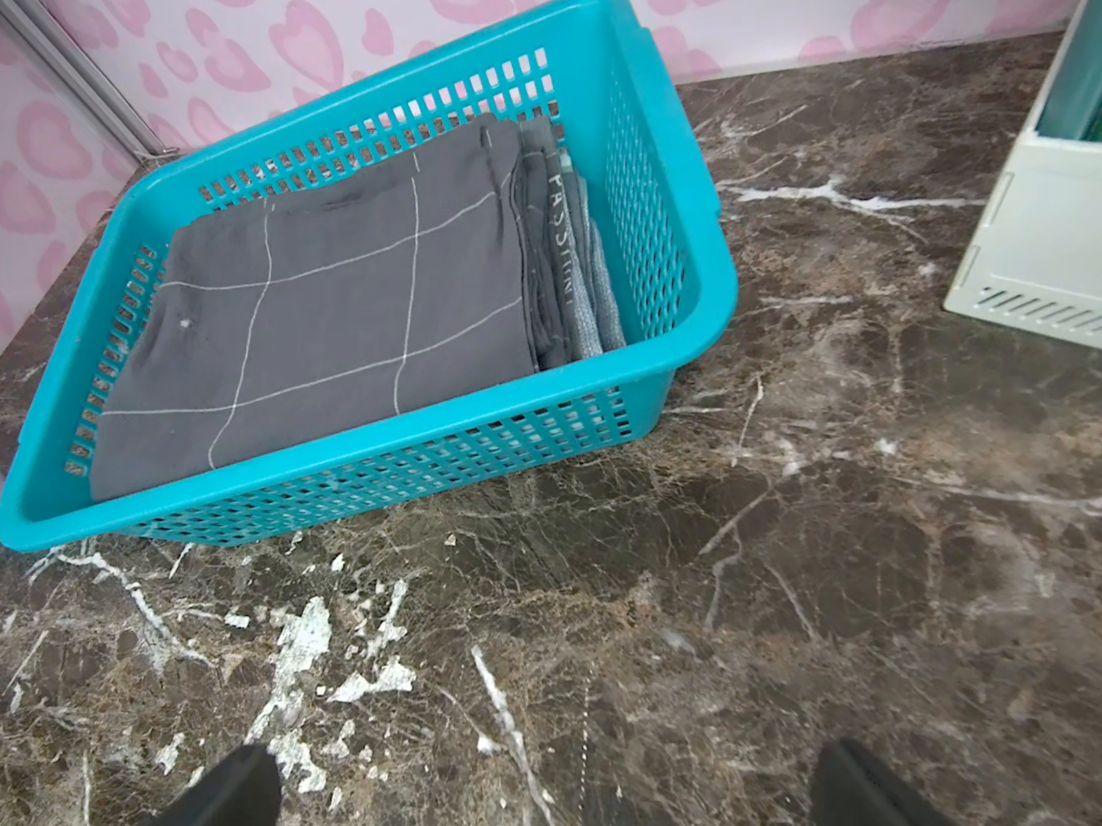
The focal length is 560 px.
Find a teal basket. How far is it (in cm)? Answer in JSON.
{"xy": [569, 60], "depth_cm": 34.1}
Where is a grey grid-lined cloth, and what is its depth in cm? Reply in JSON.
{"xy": [341, 306], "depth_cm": 30.9}
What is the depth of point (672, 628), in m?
0.260
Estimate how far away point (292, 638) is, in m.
0.315
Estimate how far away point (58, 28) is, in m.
0.577
